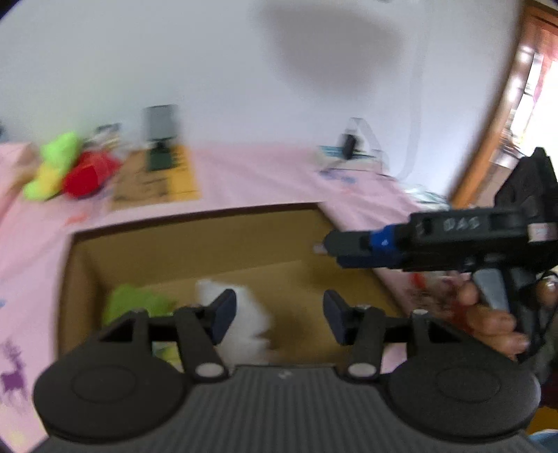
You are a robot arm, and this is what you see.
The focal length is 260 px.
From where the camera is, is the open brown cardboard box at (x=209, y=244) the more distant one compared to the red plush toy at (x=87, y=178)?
nope

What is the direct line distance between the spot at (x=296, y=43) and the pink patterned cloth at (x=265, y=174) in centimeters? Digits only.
36

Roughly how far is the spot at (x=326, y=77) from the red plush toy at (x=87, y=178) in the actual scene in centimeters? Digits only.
64

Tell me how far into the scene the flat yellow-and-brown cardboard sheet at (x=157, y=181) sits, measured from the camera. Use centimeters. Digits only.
47

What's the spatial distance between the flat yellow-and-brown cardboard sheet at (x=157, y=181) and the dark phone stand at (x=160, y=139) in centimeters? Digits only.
11

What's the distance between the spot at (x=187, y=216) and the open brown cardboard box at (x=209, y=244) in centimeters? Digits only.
5

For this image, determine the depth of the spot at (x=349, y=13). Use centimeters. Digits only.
50

